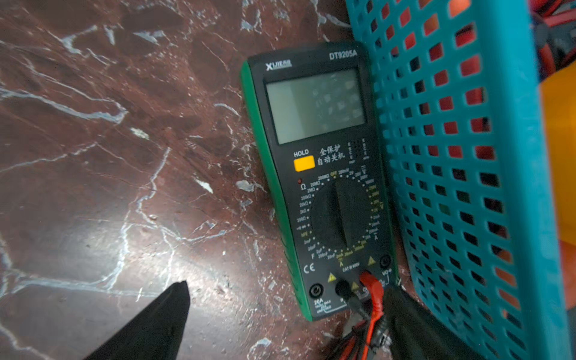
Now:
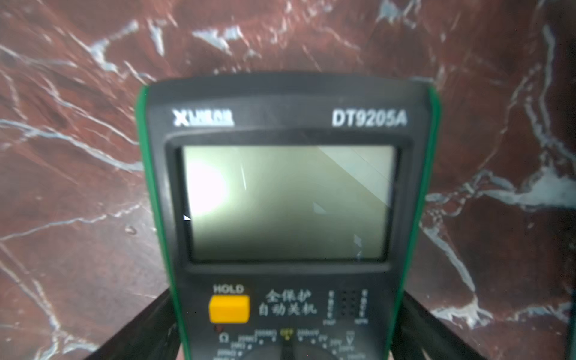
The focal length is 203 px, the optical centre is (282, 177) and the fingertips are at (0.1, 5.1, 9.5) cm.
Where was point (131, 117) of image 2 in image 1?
[90, 82]
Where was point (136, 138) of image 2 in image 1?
[95, 95]
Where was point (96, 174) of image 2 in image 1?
[60, 122]
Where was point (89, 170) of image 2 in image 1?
[54, 120]
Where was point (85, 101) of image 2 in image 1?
[55, 72]
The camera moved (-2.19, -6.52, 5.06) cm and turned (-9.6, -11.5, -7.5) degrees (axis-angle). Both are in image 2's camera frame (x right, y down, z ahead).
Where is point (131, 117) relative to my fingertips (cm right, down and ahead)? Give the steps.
Match in image 1: (90, 82)
Lens distortion: small, but non-square pixels can throw off triangulation
Depth ~ 7.8 cm
Right of the camera = (x - centre x) * depth / focal length = (131 - 282) * 7.8 / 203 = -5.8 cm
Down from the camera = (y - centre y) * depth / focal length = (117 - 177) * 7.8 / 203 = -2.3 cm
Offset = (right, down, depth) - fingertips = (-5.8, -2.3, 7.8) - (0.1, 5.1, 9.5) = (-5.9, -7.4, -1.7) cm
Would closing now pinch that exact spot? no
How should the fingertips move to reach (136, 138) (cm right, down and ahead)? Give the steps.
Match in image 1: (95, 95)
Lens distortion: small
Without the rotation = (95, 95) rotated by (9.6, 11.5, 7.5) degrees = (160, 47)
Parallax in y = 47 - 138 = -91 px
Pixels from centre = 47 - 177 = -130 px
Depth = (focal length * move down - pixels from centre * move ahead) / parallax = (203 * (-6.52) - (-130) * 5.06) / (-91) = (-1323.56 - (-657.8)) / (-91) = -665.76 / (-91) = 7.3 cm
Right of the camera = (x - centre x) * depth / focal length = (136 - 282) * 7.3 / 203 = -5.3 cm
Down from the camera = (y - centre y) * depth / focal length = (138 - 177) * 7.3 / 203 = -1.4 cm
Offset = (right, down, depth) - fingertips = (-5.3, -1.4, 7.3) - (0.1, 5.1, 9.5) = (-5.4, -6.5, -2.2) cm
Would closing now pinch that exact spot? no
